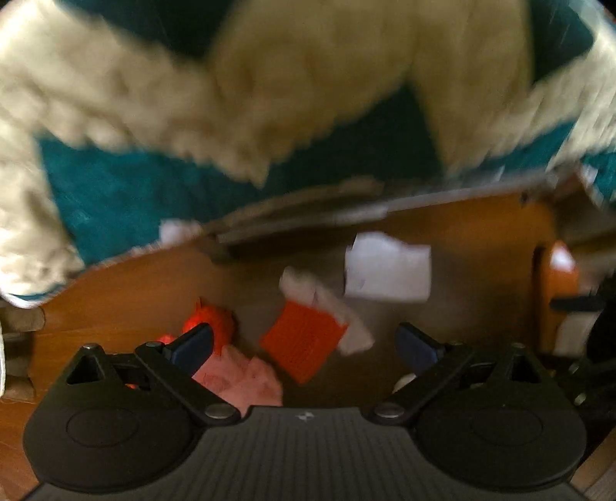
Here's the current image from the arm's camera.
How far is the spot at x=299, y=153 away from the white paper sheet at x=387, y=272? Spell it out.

three hundred seventeen millimetres

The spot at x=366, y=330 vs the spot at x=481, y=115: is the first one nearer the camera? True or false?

false

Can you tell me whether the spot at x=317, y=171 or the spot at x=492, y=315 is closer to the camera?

the spot at x=317, y=171

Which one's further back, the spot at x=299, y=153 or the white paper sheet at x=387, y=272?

the white paper sheet at x=387, y=272

